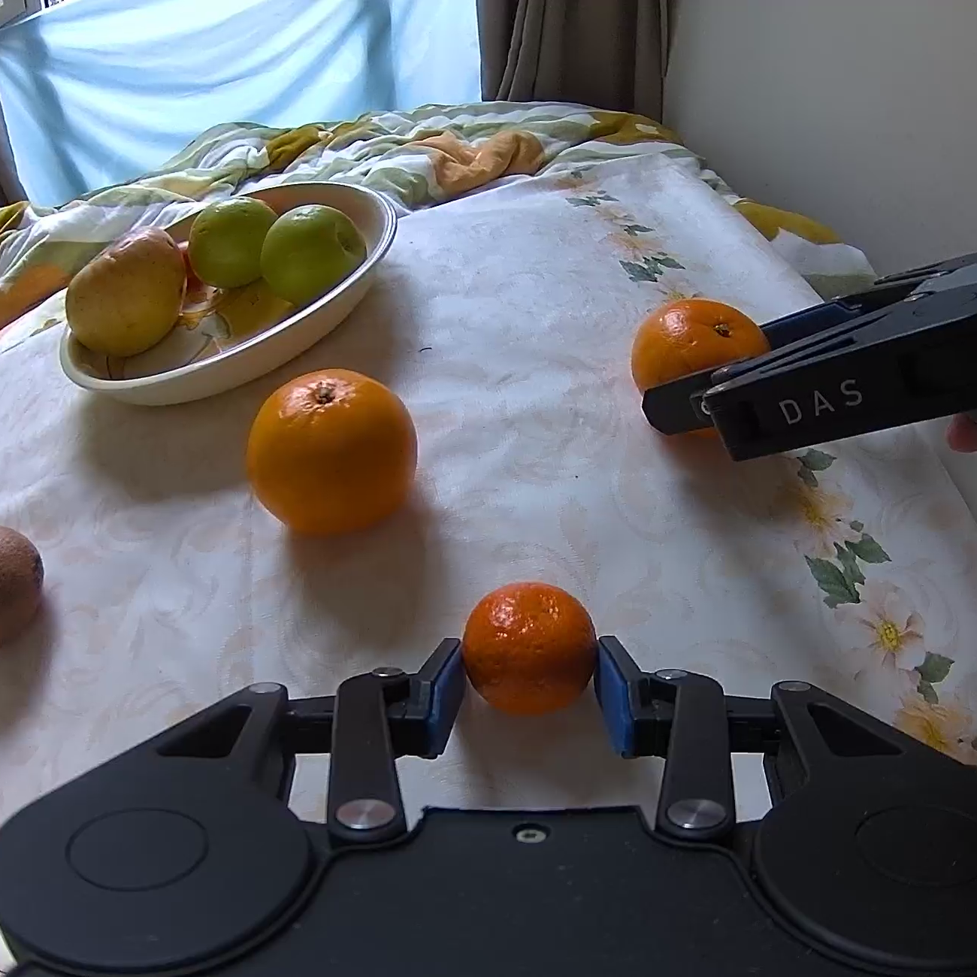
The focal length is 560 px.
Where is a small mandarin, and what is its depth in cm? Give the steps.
Location: (529, 648)
Endpoints: (462, 648), (595, 648)
Size in the image = 595 - 462 = 133 px
True size ≈ 3.2 cm
Depth = focal length × true size / size in the image = 560 × 3.2 / 133 = 13.5 cm
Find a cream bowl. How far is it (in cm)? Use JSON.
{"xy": [352, 289], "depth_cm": 21.8}
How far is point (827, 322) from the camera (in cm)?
18.5
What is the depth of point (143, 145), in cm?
92.9
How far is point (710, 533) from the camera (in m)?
0.190
